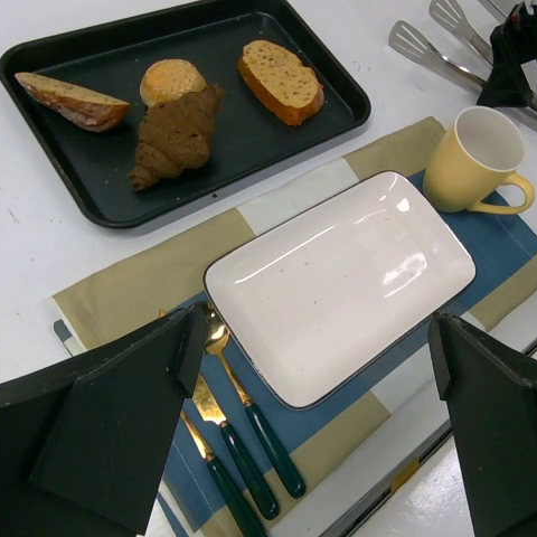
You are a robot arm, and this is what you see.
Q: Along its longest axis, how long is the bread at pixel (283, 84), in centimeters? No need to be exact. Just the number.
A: 11
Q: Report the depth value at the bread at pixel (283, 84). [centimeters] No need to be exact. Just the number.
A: 50
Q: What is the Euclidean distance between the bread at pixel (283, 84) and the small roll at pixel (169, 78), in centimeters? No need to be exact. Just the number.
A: 13
